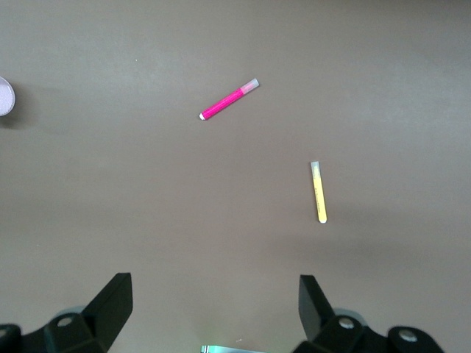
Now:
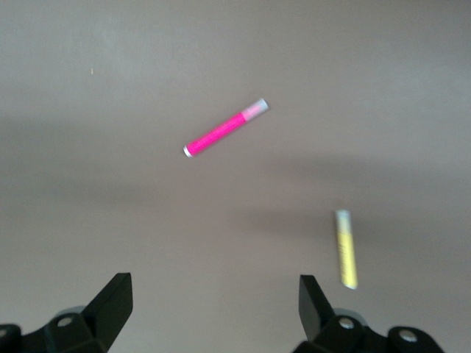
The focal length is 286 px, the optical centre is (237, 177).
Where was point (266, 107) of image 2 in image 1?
[257, 84]
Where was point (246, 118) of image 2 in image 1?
[244, 92]
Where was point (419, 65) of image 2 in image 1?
[363, 55]
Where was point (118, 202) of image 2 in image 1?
[150, 155]
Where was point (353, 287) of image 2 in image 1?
[324, 221]
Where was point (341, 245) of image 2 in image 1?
[315, 188]
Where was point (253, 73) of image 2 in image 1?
[248, 61]
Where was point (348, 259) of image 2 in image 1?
[320, 200]
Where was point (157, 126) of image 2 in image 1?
[181, 98]
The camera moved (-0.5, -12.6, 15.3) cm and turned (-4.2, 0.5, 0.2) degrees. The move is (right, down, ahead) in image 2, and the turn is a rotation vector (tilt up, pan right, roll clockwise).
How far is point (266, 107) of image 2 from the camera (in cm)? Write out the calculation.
Match in image 1: (257, 84)
Lens distortion: small
Corrected for the turn = (257, 84) rotated by (4.2, -0.5, -0.2) degrees = (255, 60)
Disparity in y = 60 − 107 = -47 px
Pixels from centre = 60 − 177 = -117 px
Depth = (focal length × move down − pixels from centre × move ahead) ÷ disparity = (286 × (-12.6) − (-117) × 15.3) ÷ (-47) = (-3603.6 − (-1790.1)) ÷ (-47) = -1813.5 ÷ (-47) = 38.6 cm
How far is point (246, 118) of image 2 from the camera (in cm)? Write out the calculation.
Match in image 1: (244, 92)
Lens distortion: small
Corrected for the turn = (244, 92) rotated by (4.2, -0.5, -0.2) degrees = (241, 69)
Disparity in y = 69 − 118 = -49 px
Pixels from centre = 69 − 177 = -108 px
Depth = (focal length × move down − pixels from centre × move ahead) ÷ disparity = (286 × (-12.6) − (-108) × 15.3) ÷ (-49) = (-3603.6 − (-1652.4)) ÷ (-49) = -1951.2 ÷ (-49) = 39.8 cm
